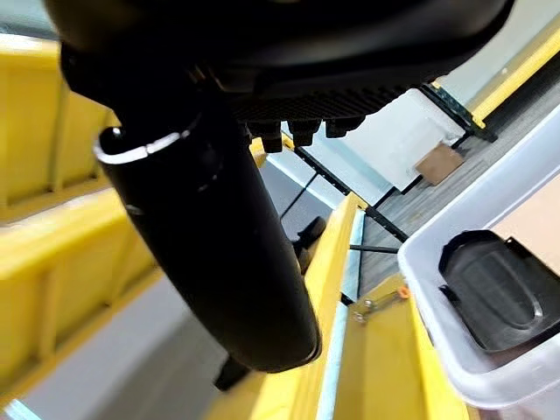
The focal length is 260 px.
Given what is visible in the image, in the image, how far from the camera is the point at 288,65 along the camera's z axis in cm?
4.8

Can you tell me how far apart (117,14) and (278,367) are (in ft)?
0.290

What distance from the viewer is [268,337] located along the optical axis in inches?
2.75

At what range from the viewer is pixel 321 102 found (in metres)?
0.064

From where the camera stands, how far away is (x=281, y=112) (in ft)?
0.226

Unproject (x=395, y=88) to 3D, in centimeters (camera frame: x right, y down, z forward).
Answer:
(2.5, -2.8, 5.7)

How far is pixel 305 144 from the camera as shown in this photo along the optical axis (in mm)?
122

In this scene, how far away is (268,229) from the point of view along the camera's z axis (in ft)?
0.200

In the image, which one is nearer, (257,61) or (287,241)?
(257,61)

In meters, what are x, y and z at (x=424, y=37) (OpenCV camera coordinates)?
(0.024, -0.030, 0.044)

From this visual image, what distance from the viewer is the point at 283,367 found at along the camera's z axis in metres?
0.081

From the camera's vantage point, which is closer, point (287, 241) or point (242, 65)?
point (242, 65)

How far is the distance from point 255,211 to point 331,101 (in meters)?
0.032

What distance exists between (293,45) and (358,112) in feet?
0.101

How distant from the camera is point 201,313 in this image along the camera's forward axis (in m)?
0.065

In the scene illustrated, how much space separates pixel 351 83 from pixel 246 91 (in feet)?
0.069

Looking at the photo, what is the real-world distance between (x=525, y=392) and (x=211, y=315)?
1.234ft

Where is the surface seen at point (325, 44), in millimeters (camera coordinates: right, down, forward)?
(8, -29, 44)

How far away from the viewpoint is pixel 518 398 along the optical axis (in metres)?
0.272
